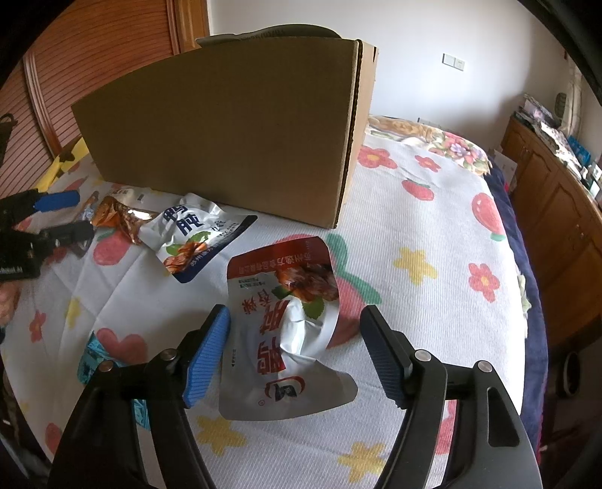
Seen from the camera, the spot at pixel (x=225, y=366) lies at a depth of 0.10 meters.
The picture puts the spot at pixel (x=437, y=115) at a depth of 1.33 meters.
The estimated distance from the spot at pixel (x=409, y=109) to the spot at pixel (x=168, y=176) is 1.89 meters.
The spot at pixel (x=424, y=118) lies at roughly 1.39 meters from the camera.
